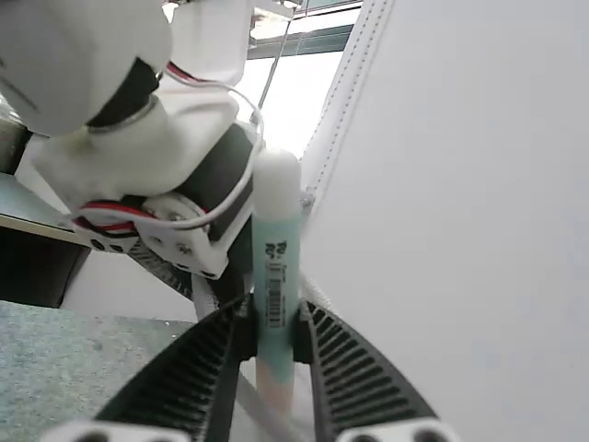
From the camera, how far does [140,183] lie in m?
0.131

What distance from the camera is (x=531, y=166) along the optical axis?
442mm

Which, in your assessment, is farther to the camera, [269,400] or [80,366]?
[80,366]

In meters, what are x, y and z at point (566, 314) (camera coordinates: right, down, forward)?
(0.238, 0.085, 0.379)

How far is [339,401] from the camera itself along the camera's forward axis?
0.278ft

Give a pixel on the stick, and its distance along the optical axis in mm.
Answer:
(277, 231), 109 mm

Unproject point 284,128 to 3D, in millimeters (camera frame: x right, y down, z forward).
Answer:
(-45, -214, 954)

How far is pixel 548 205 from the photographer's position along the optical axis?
418mm

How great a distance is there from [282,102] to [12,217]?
2.452ft

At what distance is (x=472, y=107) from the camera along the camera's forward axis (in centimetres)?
50.8

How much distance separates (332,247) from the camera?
570 mm

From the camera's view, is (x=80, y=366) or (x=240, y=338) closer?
(x=240, y=338)

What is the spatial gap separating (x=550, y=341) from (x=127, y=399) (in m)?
0.404

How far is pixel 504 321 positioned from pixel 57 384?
42.0 centimetres

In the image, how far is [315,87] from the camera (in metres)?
0.945

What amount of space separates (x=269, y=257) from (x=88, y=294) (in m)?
1.036

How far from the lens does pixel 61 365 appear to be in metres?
0.402

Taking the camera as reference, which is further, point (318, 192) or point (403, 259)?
point (318, 192)
